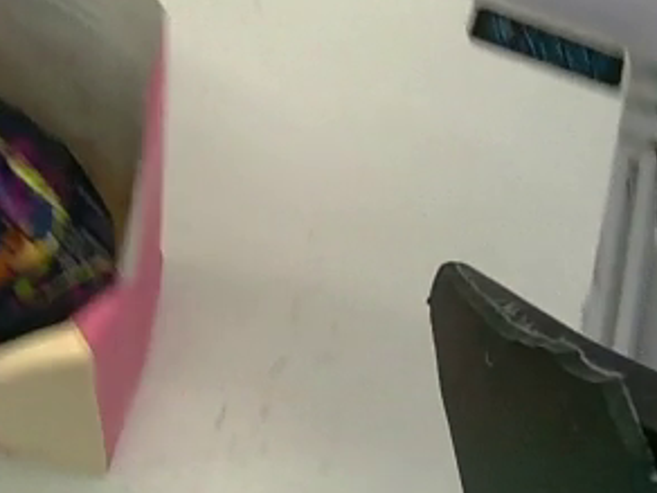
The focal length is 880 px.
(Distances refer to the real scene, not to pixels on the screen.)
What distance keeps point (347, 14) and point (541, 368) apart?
51.7cm

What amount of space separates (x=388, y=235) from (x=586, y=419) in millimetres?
454

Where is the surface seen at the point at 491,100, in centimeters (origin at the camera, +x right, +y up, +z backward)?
(10.7, 9.7, -59.2)

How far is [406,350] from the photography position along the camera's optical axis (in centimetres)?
52.3

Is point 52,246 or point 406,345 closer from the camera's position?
point 52,246

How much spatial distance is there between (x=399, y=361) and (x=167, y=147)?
0.187m

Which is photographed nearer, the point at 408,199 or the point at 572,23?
the point at 408,199

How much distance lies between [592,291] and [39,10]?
1.298 ft

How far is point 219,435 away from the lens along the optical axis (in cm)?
48.4

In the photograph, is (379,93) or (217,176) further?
(379,93)

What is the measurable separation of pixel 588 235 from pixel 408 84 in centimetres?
14.8

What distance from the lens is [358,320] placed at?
522 mm

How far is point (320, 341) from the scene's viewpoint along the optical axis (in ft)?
1.686

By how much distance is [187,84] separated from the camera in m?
0.548

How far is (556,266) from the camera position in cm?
56.1

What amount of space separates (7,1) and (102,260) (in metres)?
0.096

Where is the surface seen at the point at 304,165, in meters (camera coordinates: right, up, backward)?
(-0.015, 0.051, -0.548)

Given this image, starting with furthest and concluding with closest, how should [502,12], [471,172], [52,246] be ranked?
1. [502,12]
2. [471,172]
3. [52,246]

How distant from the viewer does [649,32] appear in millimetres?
615

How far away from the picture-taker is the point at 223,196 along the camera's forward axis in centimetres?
52.9

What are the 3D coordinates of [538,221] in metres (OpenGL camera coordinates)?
(0.130, 0.016, -0.569)

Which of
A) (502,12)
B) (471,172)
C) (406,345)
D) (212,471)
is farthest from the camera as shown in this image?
(502,12)

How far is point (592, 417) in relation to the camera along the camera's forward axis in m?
0.090
